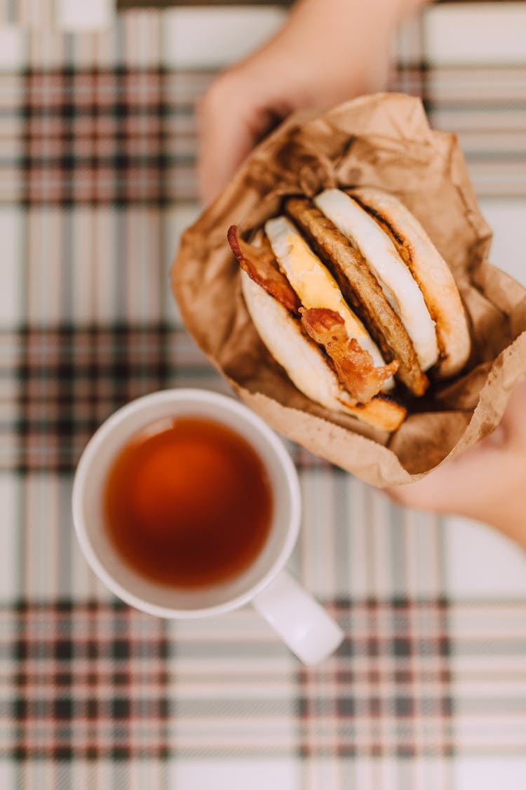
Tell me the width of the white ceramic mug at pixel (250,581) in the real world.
80mm
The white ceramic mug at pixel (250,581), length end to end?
118mm
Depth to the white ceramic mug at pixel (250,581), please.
442mm
